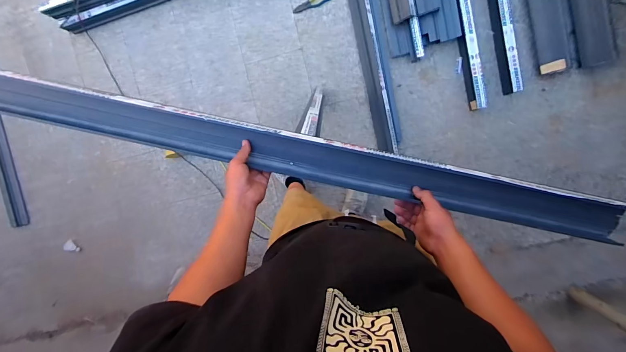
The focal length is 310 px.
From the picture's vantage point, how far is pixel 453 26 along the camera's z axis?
4.619ft

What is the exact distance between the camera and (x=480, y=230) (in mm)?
1591

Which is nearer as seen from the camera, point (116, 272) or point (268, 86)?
point (268, 86)

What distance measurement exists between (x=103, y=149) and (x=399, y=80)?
5.131 ft

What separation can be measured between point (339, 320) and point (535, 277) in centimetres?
170.3

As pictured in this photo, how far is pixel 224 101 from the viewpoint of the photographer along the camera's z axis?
5.341 ft

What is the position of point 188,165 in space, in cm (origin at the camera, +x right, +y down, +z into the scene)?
(-64.8, -5.2, 161.1)

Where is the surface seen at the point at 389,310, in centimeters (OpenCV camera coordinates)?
(8.1, 14.5, 33.6)

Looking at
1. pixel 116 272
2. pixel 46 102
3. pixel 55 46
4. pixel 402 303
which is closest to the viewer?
pixel 402 303

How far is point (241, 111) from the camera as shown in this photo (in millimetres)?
1624

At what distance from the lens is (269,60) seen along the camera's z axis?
5.135 feet

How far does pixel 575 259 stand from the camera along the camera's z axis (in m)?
1.55

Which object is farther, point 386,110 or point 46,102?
point 386,110

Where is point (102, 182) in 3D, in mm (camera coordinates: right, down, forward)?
(-1151, 37, 1687)

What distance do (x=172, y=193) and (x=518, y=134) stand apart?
1789 mm

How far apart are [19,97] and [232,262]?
0.58 metres

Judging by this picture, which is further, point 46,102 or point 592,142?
point 592,142

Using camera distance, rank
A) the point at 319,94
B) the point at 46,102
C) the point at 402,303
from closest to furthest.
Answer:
1. the point at 402,303
2. the point at 46,102
3. the point at 319,94

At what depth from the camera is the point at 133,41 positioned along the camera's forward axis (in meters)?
1.58

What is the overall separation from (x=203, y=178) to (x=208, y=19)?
0.79 metres

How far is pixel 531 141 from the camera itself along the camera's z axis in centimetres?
154.2

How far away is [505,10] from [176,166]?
171.6 cm

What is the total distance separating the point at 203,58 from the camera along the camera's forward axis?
61.79 inches
